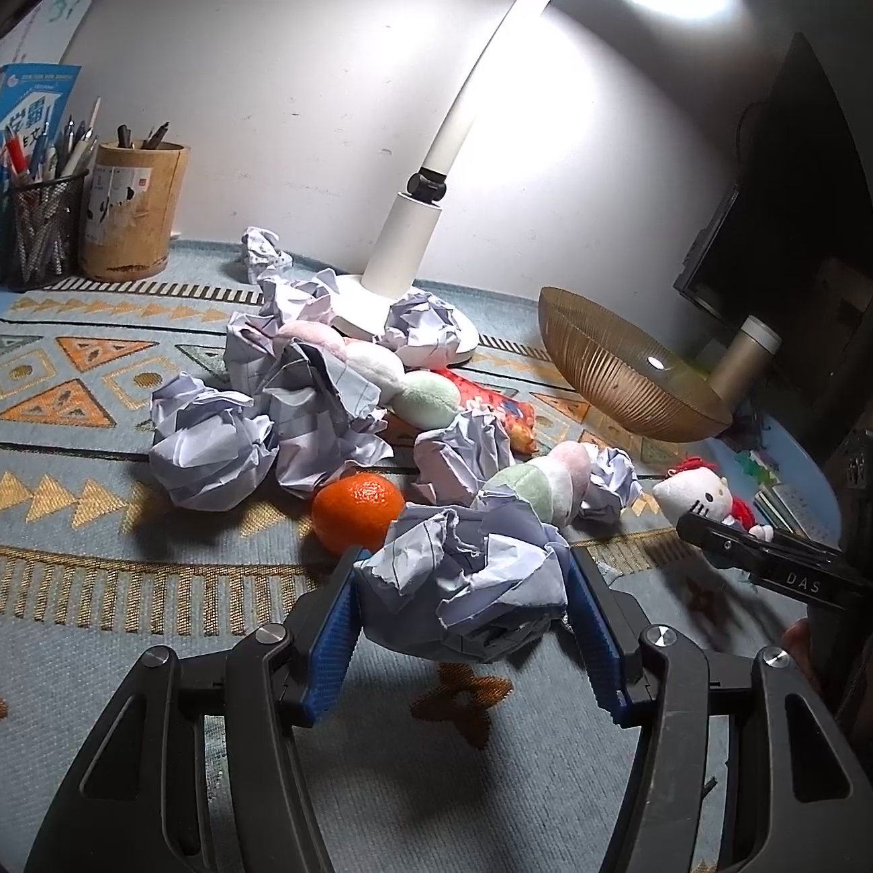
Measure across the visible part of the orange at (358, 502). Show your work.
Physical size ≈ 3.7 cm
Edges: (329, 551), (376, 473)
Size in the image = sqrt((376 - 329)^2 + (551 - 473)^2) = 91 px
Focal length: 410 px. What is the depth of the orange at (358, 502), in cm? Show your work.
Depth = focal length * physical size / size in the image = 410 * 3.7 / 91 = 16.7 cm
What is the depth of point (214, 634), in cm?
11.7
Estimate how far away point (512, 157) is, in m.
0.387
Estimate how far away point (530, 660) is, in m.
0.165
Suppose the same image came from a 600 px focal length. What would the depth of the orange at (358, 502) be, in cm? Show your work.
Depth = focal length * physical size / size in the image = 600 * 3.7 / 91 = 24.4 cm
